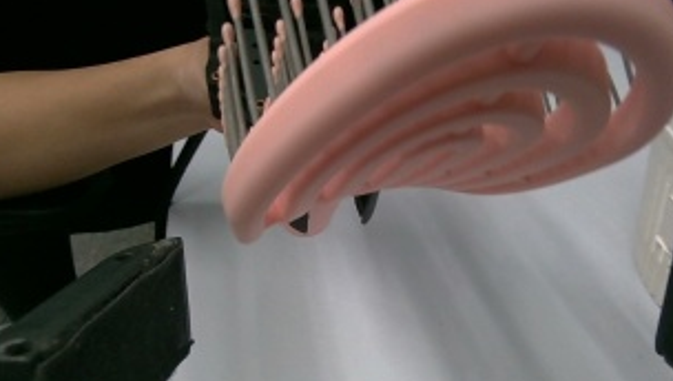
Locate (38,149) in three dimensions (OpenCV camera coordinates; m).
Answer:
(-0.209, -0.028, 0.357)

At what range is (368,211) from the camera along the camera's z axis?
18.5 centimetres

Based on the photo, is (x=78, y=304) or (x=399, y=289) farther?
(x=399, y=289)

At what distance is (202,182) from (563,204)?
0.304 metres

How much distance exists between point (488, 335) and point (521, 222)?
9.5 cm

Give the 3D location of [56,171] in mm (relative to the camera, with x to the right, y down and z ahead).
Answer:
(-205, -13, 370)

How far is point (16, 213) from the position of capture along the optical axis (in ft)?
1.280

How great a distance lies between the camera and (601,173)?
340 millimetres

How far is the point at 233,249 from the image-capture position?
0.362 metres

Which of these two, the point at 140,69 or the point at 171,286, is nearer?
the point at 171,286

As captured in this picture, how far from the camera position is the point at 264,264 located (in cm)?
34.2

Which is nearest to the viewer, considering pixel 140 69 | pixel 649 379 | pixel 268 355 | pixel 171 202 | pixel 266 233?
pixel 649 379

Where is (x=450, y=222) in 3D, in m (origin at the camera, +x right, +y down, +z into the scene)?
(0.081, 0.023, 0.335)

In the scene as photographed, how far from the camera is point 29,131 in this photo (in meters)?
0.352

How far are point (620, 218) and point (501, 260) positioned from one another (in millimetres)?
87

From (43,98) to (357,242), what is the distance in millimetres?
237

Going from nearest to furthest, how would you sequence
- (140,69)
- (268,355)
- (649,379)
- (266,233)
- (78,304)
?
(78,304)
(649,379)
(268,355)
(140,69)
(266,233)

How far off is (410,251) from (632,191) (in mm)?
160

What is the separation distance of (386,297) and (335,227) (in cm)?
8.0

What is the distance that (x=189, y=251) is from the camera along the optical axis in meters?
0.371

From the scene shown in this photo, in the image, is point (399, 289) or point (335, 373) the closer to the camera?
point (335, 373)

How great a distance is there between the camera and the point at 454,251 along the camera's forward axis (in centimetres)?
31.3

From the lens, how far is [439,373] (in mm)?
246
